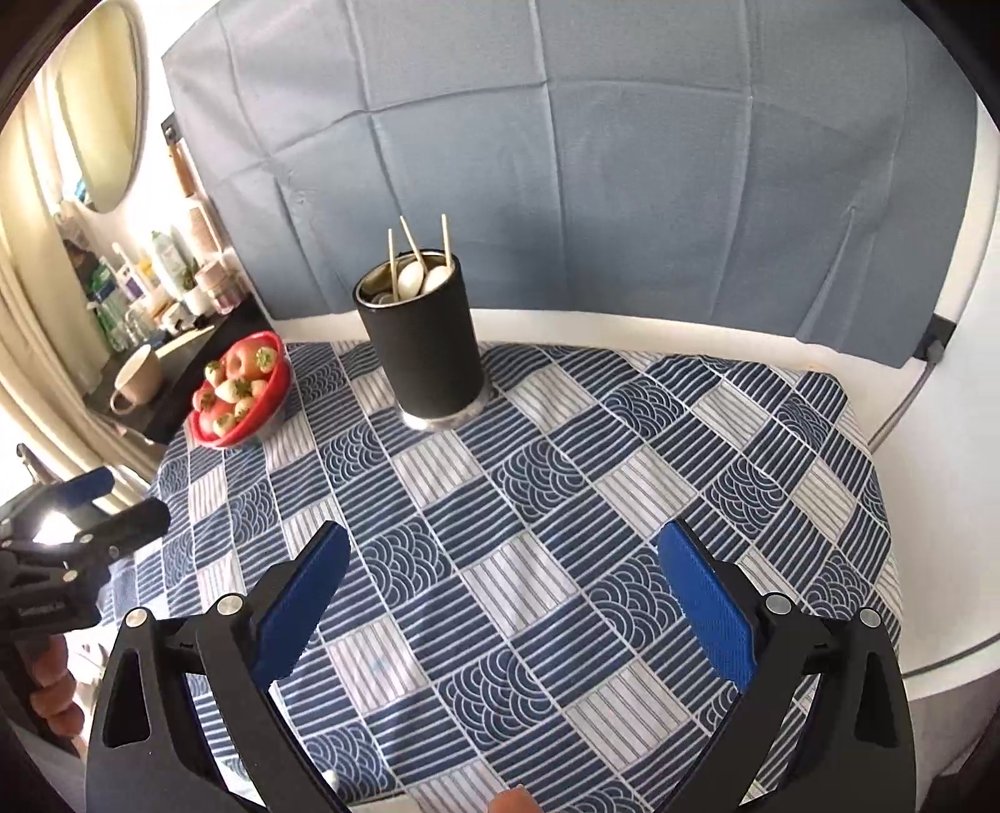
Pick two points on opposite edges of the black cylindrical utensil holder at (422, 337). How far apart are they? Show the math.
Real size ≈ 9.6 cm
Opposite edges: (377, 354), (473, 332)
Apparent size = sqrt((473 - 377)^2 + (354 - 332)^2) = 98 px
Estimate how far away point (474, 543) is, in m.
0.33
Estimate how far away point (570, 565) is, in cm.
30.5
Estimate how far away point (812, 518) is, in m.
0.28
